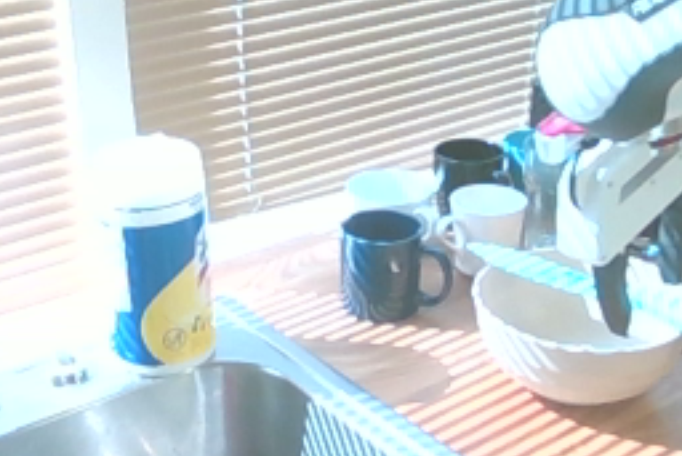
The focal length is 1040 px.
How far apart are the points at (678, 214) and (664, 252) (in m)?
0.041
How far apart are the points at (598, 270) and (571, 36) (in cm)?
25.4
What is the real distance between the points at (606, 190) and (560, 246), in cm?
5.6
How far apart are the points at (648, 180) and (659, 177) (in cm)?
1.6
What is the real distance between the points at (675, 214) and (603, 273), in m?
0.099
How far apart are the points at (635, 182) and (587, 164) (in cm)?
5.5
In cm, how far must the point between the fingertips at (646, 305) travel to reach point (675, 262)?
4.5
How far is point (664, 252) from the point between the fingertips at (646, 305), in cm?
4.9
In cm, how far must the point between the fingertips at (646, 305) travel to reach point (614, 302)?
6.4
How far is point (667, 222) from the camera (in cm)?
85.1
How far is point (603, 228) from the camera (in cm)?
73.8
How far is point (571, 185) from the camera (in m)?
0.725
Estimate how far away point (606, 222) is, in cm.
73.9
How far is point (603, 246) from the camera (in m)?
0.744
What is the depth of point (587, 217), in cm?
73.3
